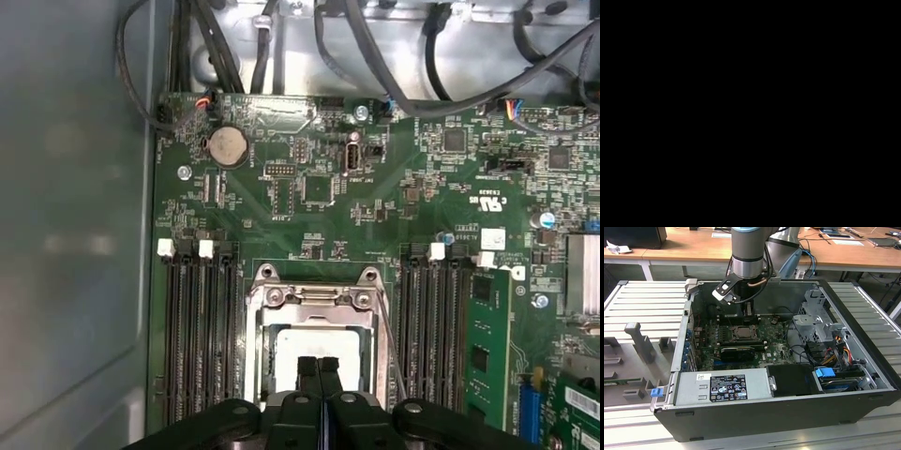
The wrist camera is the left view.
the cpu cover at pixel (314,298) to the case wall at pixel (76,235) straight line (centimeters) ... 11.3
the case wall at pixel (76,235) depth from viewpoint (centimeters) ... 13.6
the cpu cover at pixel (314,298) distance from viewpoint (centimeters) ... 19.4
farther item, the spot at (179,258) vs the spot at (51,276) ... spot at (179,258)
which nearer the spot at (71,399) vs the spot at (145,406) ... spot at (71,399)
